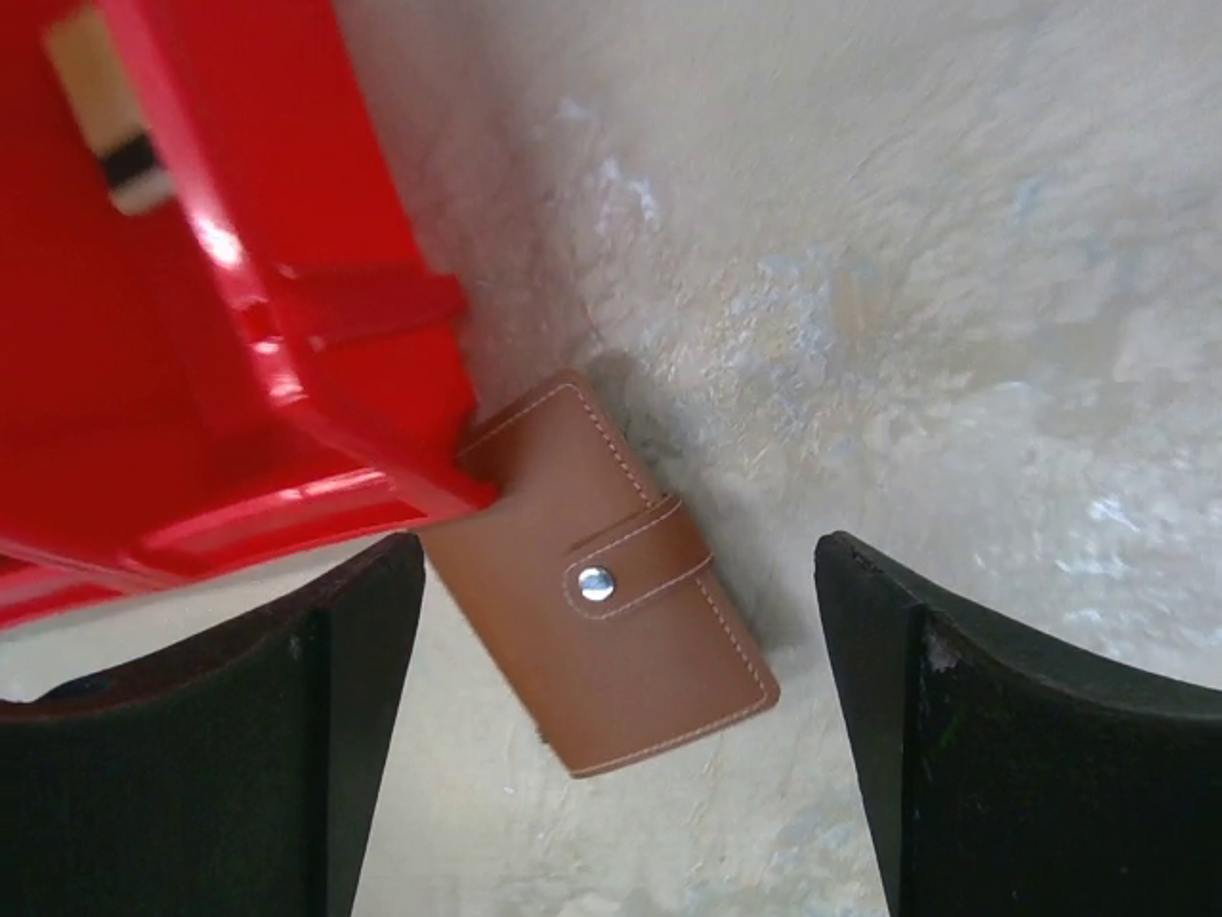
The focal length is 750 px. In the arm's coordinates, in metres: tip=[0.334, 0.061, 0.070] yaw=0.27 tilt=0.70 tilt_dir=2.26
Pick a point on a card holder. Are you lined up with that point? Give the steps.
Card holder: pixel (611, 593)
Going straight down, the gripper lands at: (693, 470)
Offset right in the image ~ -0.016 m
Offset up in the image ~ -0.028 m
Image right, in the arm's axes = (cos(yaw), sin(yaw)) = (cos(0.27), sin(0.27)) = (0.964, 0.267)
Image up, in the arm's axes = (-sin(yaw), cos(yaw)) = (-0.267, 0.964)
Move = offset right * image right + offset up * image up = -0.016 * (0.964, 0.267) + (-0.028) * (-0.267, 0.964) = (-0.008, -0.031) m
New position = tip + move = (0.334, 0.061) + (-0.008, -0.031) = (0.326, 0.030) m
Length of the move = sqrt((-0.008)**2 + (-0.031)**2) = 0.032 m
Lined up (within 0.02 m)? 0.032 >= 0.02, so no
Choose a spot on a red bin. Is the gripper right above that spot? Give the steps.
Red bin: pixel (210, 344)
Going straight down, the gripper lands at: (693, 470)
Offset right in the image ~ -0.158 m
Offset up in the image ~ 0.031 m
Image right, in the arm's axes = (cos(yaw), sin(yaw)) = (cos(0.27), sin(0.27)) = (0.964, 0.267)
Image up, in the arm's axes = (-sin(yaw), cos(yaw)) = (-0.267, 0.964)
Move = offset right * image right + offset up * image up = -0.158 * (0.964, 0.267) + 0.031 * (-0.267, 0.964) = (-0.161, -0.012) m
New position = tip + move = (0.334, 0.061) + (-0.161, -0.012) = (0.173, 0.049) m
Length of the move = sqrt((-0.161)**2 + (-0.012)**2) = 0.161 m
Lined up (within 0.02 m)? 0.161 >= 0.02, so no
